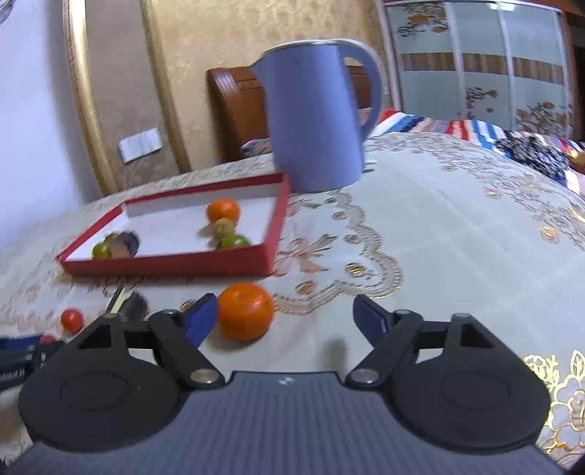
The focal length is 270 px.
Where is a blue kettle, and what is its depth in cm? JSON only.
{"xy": [317, 136], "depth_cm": 38.4}
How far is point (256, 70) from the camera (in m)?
0.390
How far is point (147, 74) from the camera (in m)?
0.898
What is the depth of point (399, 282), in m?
0.212
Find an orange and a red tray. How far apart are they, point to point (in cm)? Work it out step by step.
Orange: at (246, 307), depth ≈ 18.1 cm
Red tray: at (169, 221), depth ≈ 40.4 cm
Difference across the image ≈ 17.0 cm
Depth difference = 40.4 − 18.1 = 22.3 cm
Total distance = √(difference across the image² + depth difference²) = √(17.0² + 22.3²) = 28.0 cm
